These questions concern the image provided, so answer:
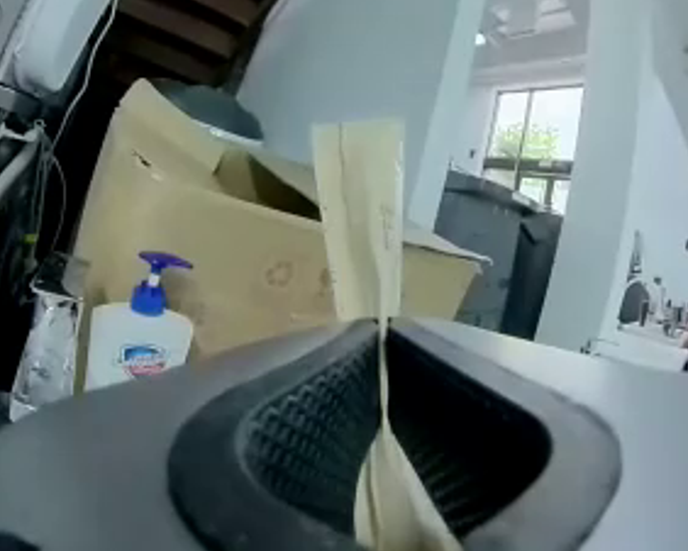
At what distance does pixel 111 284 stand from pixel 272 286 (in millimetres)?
171

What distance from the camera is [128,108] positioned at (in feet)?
2.125

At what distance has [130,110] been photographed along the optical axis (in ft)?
2.136

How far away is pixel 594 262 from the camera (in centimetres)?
121.2

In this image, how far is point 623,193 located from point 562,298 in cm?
45.2

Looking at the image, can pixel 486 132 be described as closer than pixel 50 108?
No

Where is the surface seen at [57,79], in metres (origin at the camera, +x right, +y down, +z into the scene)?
(-0.564, -0.327, 0.541)

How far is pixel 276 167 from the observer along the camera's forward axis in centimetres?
78.8

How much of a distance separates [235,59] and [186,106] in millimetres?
967

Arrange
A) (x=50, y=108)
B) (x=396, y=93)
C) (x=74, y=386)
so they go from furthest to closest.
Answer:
(x=396, y=93) > (x=50, y=108) > (x=74, y=386)

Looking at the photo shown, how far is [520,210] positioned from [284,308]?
1.096 meters

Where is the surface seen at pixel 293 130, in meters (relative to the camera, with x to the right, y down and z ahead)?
(-0.202, -0.550, 1.342)

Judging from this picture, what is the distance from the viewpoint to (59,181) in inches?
40.41

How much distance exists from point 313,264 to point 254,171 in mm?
531

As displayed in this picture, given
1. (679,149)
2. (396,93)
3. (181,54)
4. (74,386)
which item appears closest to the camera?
(74,386)

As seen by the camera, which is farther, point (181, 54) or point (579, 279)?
point (181, 54)

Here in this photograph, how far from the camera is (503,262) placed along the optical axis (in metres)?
1.271

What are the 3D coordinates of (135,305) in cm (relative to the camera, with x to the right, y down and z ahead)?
(-18.5, 3.6, 32.2)

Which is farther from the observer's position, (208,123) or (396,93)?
(208,123)

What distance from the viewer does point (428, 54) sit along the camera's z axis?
2.622 feet

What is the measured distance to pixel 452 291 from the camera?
1.975 ft

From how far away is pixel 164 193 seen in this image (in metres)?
0.337

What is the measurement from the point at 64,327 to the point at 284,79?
61.02 inches
